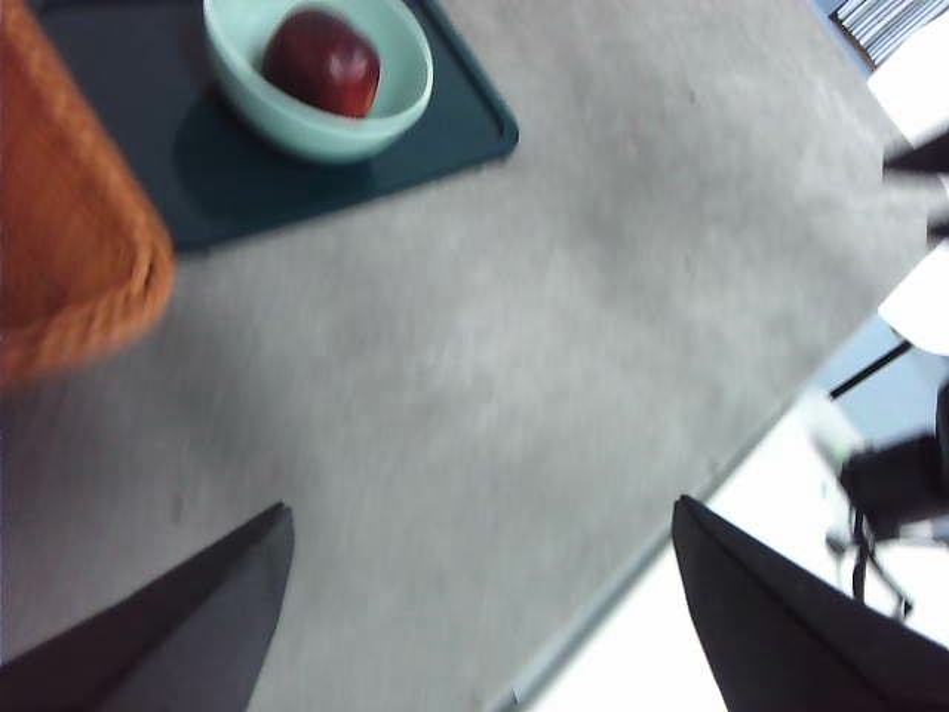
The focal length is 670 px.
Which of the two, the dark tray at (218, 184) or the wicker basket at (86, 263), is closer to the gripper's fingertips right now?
the wicker basket
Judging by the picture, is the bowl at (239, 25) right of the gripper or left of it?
left
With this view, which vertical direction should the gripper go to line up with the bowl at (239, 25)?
up
